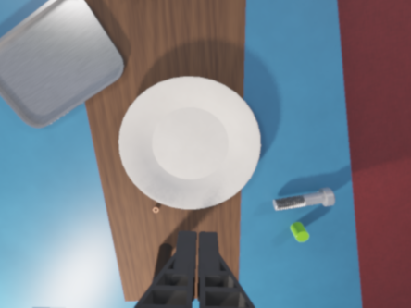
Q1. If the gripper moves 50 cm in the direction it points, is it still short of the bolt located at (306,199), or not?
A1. No.

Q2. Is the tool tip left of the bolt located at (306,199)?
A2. Yes.

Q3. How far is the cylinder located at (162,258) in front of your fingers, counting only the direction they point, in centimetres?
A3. Approximately 22.5 cm.

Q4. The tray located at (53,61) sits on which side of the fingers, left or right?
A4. From what I can see, left.

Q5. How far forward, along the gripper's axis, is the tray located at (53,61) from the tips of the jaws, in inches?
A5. 9.9 in ahead.

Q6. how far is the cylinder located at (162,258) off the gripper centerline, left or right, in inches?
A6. Close to 2.7 in left.

